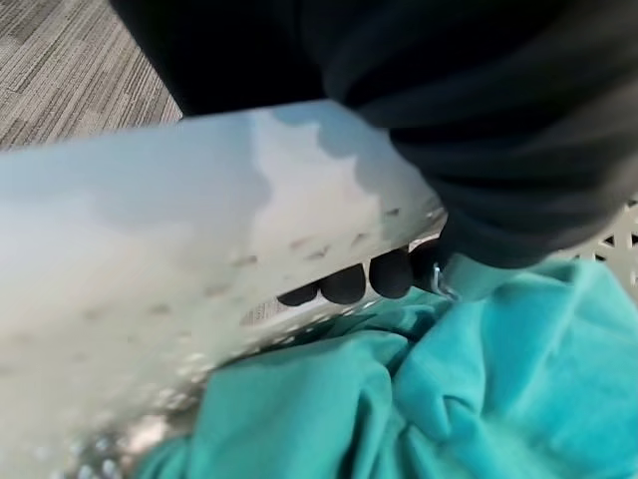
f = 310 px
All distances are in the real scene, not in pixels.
what is distance between the spot at pixel (23, 57) and the spot at pixel (270, 204)
Round it.
0.92 m
What's the length of the vector from the spot at pixel (137, 138) to the spot at pixel (328, 161)? Round it.
0.03 m
The spot at pixel (380, 378) to the spot at pixel (227, 358), how far? Round it.
0.07 m
how far away is the spot at pixel (270, 204) from the camera in this shot
Round it.
0.06 m
Is the spot at pixel (23, 57) more remote from the camera than the spot at pixel (227, 358)? Yes or no?
yes
Which of these two is further from the camera: the spot at pixel (94, 246), the spot at pixel (380, 378)?
the spot at pixel (380, 378)
What is the distance between the camera and the spot at pixel (328, 161)? Round it.
0.07 m
Estimate how far from the lens the spot at pixel (137, 138) is. Round it.
0.05 m
